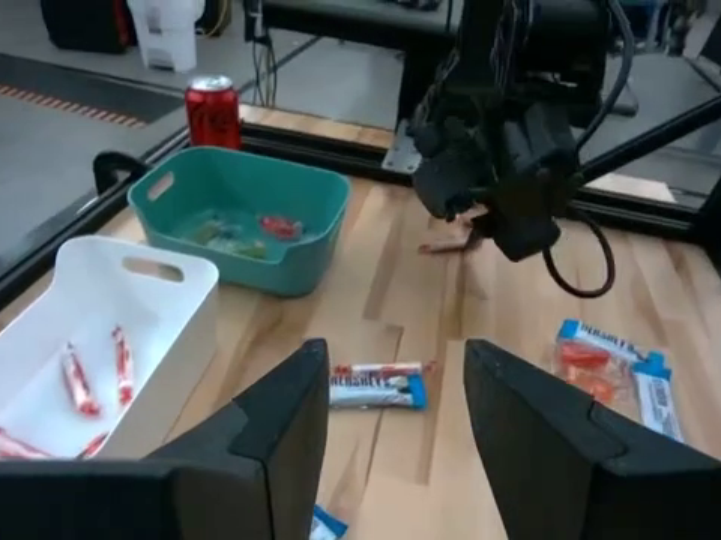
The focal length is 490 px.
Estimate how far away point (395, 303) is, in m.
0.499
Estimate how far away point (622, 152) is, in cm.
59.7
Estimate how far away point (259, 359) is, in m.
0.426
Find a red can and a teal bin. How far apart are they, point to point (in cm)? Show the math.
Red can: at (211, 92), depth ≈ 59.0 cm
Teal bin: at (211, 180), depth ≈ 57.1 cm
Offset across the image ≈ 11.2 cm
Depth offset = 59.0 − 57.1 = 1.9 cm
Distance = √(offset across the image² + depth offset²) = √(11.2² + 1.9²) = 11.4 cm
